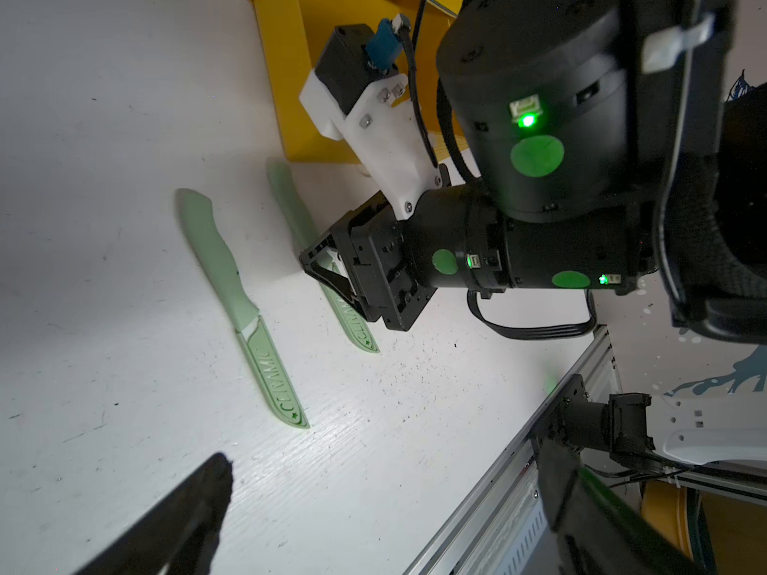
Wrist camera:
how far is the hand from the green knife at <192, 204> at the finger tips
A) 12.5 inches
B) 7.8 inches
B)
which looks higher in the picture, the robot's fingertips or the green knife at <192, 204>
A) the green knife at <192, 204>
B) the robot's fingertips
A)
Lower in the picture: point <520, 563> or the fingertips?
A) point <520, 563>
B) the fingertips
A)
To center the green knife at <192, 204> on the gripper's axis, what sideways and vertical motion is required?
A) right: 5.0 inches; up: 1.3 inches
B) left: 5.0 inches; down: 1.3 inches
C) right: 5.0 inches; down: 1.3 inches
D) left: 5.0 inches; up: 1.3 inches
D)
